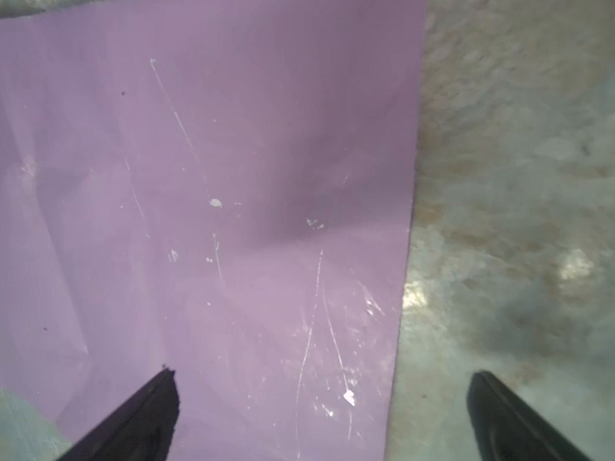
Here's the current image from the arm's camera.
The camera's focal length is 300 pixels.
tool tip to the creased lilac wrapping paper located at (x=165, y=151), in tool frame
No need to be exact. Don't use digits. seven centimetres to the left, then five centimetres up, then seven centimetres forward
